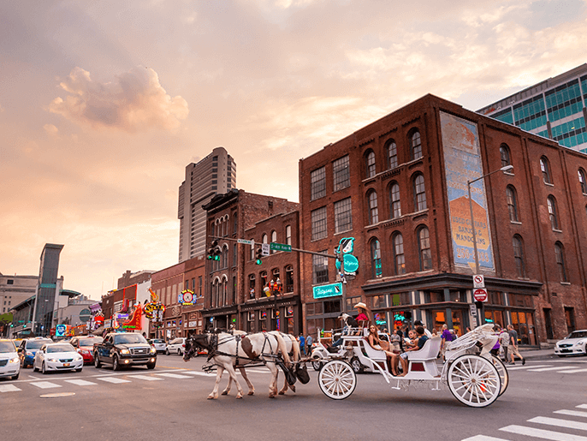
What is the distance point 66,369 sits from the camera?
20.9 metres

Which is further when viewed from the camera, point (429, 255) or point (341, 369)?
point (429, 255)

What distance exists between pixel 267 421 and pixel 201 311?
50.4 m

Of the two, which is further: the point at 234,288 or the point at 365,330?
the point at 234,288

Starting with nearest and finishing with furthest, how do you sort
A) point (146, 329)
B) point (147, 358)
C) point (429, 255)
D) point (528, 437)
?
point (528, 437) < point (147, 358) < point (429, 255) < point (146, 329)

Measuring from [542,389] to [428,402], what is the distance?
415 centimetres

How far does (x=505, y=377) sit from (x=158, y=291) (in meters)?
69.0

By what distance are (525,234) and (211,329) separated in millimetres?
30782

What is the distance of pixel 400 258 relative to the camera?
32.7 metres

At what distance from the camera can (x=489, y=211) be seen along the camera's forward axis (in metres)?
33.2

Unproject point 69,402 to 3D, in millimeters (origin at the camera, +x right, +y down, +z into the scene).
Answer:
(-5611, 4571, 11352)

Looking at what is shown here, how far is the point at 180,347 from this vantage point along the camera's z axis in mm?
43562

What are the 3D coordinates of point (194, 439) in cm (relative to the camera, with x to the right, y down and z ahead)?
(-154, 342, 706)

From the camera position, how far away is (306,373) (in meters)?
11.7

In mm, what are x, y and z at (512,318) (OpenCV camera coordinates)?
(15653, 7018, 32281)

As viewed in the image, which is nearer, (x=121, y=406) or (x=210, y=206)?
(x=121, y=406)

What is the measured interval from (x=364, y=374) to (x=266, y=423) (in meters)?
12.1

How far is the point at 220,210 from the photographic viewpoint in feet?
188

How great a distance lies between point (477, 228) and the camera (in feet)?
104

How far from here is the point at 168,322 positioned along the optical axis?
6756 centimetres

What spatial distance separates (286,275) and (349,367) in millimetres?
33151

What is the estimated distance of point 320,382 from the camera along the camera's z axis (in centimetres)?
1095

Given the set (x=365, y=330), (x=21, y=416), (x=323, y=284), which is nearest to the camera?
(x=21, y=416)
